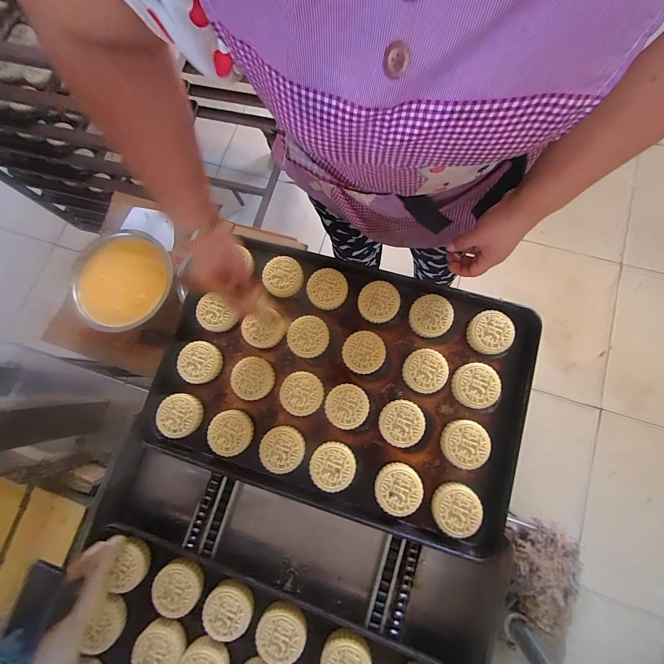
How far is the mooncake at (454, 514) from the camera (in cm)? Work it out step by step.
Edge pixels: (457, 482), (457, 539)
True size: about 8.6 cm
Size in pixels = 539 - 482 = 57 px
Focal length: about 300 px
Distance from the camera = focal length * true size / size in pixels = 300 * 8.6 / 57 = 45.3 cm
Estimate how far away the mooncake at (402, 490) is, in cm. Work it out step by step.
Edge pixels: (398, 462), (398, 517)
True size: about 8.5 cm
Size in pixels = 517 - 462 = 55 px
Distance from the camera = focal length * true size / size in pixels = 300 * 8.5 / 55 = 46.4 cm
